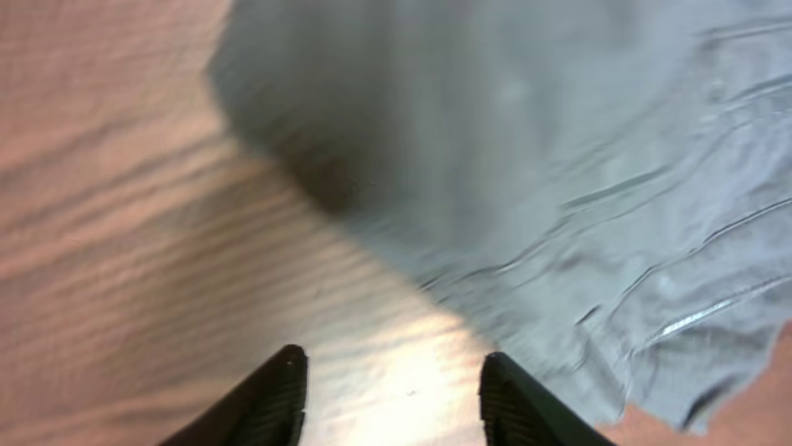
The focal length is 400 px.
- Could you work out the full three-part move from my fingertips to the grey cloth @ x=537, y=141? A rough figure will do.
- Looks like 3 inches to the right, 1 inch up and 4 inches forward.
